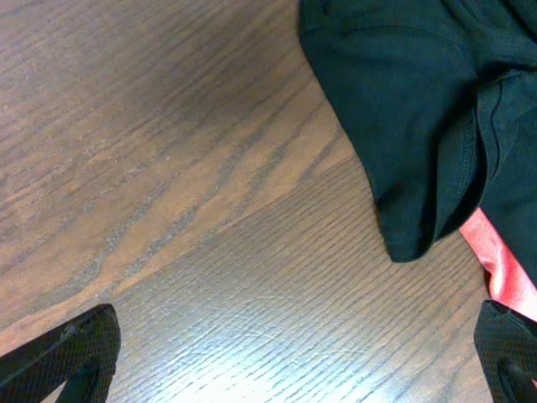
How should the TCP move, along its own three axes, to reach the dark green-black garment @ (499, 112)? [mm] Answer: right by 134 mm, up by 25 mm, forward by 169 mm
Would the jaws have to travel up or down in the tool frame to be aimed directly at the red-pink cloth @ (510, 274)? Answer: down
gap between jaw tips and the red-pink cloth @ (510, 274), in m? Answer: 0.22 m
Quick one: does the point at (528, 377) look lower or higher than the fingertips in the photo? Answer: lower
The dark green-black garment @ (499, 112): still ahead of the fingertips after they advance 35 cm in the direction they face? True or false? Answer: false
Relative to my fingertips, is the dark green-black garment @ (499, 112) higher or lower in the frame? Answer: higher
